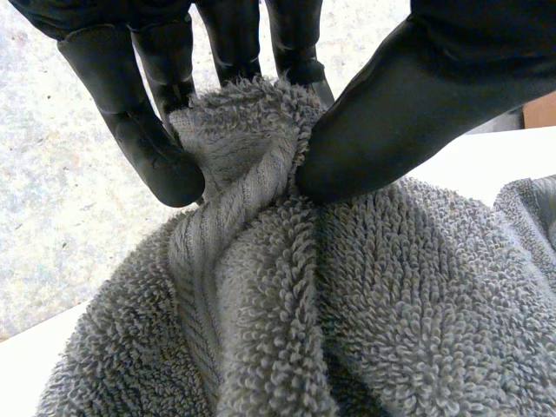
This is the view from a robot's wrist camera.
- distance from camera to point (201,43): 61.3 cm
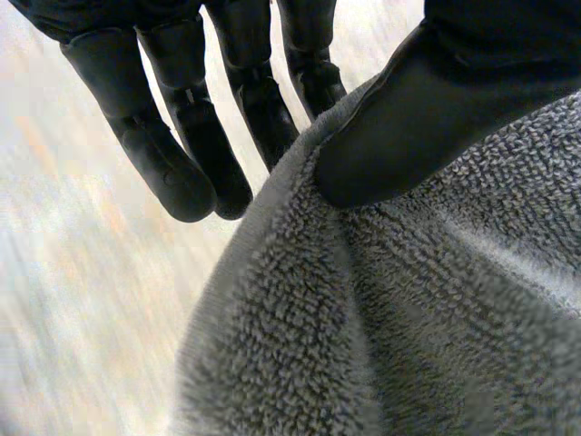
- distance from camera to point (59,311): 51.5 cm
